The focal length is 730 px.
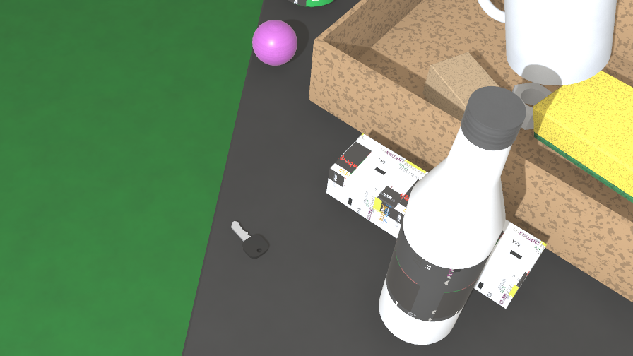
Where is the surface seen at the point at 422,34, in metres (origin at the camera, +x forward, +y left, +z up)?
(0.740, -0.107, 0.145)

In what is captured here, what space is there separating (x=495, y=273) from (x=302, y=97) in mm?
250

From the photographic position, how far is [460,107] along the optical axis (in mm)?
641

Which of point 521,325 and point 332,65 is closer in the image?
point 521,325

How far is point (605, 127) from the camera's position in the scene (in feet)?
1.97

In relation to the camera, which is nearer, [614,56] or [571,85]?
[571,85]

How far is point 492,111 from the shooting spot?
0.37 metres

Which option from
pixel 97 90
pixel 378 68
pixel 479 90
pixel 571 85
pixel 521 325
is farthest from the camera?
pixel 97 90

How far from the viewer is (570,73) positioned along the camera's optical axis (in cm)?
63.1

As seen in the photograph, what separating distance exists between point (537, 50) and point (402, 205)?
185mm

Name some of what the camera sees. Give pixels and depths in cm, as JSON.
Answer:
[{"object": "key", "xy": [250, 241], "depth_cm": 58.3}, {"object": "ball", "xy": [275, 42], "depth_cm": 67.2}, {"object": "bottle", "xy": [451, 222], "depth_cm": 42.3}]

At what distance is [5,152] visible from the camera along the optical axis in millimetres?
1764

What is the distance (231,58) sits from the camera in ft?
6.57

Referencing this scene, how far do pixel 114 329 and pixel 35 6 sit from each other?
3.437 ft

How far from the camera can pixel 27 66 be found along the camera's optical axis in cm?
193.4

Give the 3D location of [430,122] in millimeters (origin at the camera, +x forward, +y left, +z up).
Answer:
(594, -93, 45)

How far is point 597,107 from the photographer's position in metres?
0.62

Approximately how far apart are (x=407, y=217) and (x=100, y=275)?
1.26 m
